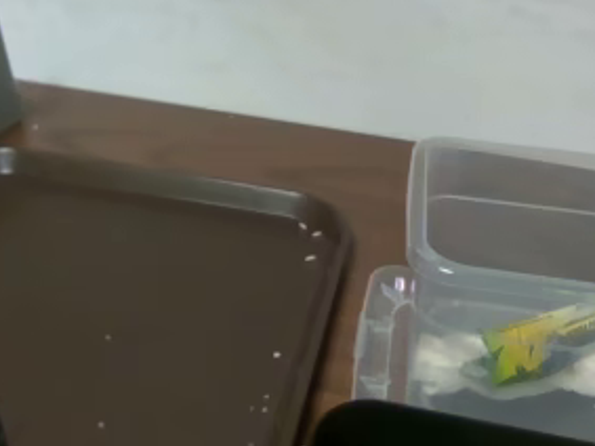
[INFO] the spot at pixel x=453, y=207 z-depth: 36.6 cm
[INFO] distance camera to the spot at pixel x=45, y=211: 46.5 cm
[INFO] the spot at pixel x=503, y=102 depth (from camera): 56.8 cm
